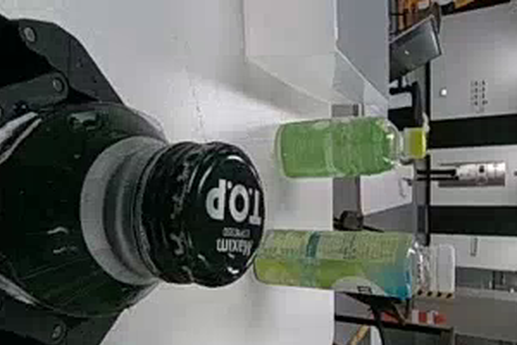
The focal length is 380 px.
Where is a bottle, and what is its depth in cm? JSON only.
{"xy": [335, 147], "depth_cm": 38.4}
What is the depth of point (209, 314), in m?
0.303
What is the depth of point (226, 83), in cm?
32.3
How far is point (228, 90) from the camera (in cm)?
32.5
